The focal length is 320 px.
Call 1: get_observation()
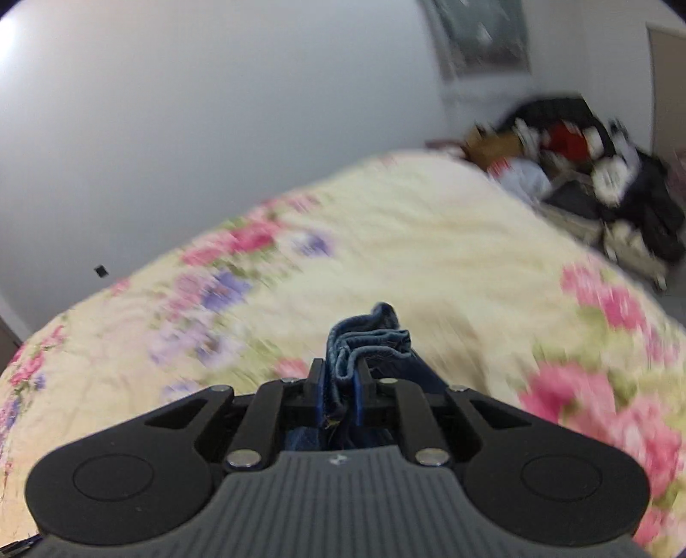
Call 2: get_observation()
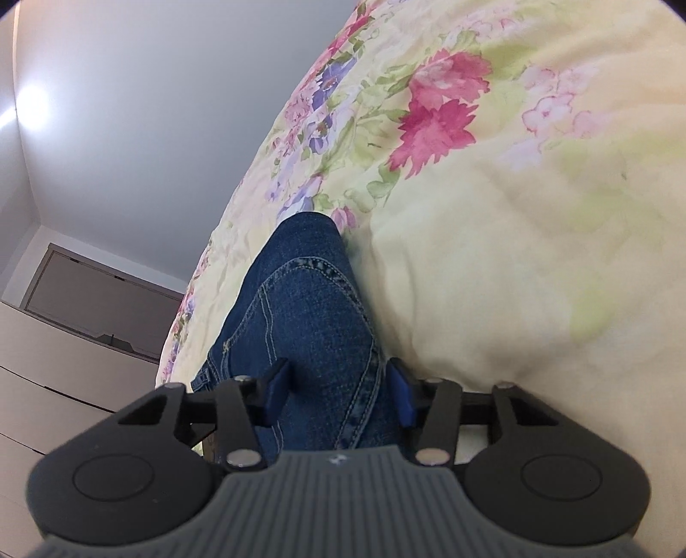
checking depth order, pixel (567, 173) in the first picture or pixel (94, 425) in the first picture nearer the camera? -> Going with pixel (94, 425) in the first picture.
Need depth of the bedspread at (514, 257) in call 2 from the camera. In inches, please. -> Approximately 4.0 inches.
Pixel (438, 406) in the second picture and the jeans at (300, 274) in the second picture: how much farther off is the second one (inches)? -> Looks like 3.2 inches.
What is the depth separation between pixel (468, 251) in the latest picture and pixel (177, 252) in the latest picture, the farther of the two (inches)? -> Pixel (177, 252) in the latest picture sits 96.9 inches further back.
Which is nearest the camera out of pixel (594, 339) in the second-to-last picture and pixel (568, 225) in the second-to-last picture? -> Pixel (594, 339) in the second-to-last picture sits closer.
